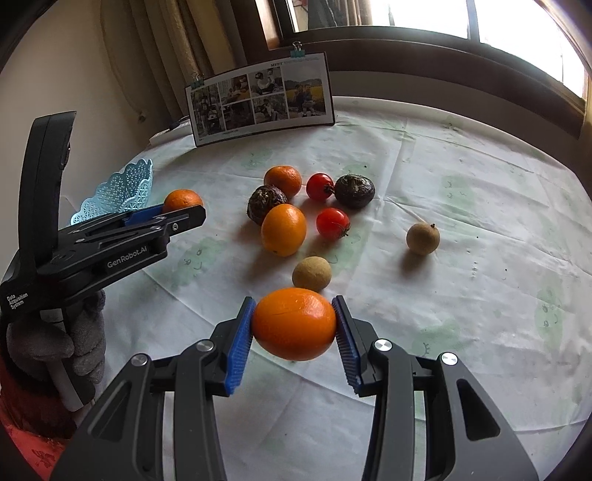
Question: What's the straight distance from the basket @ <122, 189> over to the point at <343, 144>?
Answer: 39.5 cm

Question: Which would the camera see as farther away: the point at <343, 144> or the point at <213, 292>?
Answer: The point at <343, 144>

Question: The point at <268, 62> vs the point at <327, 273>: how much deeper into the scene is the first?
Answer: 16.1 cm

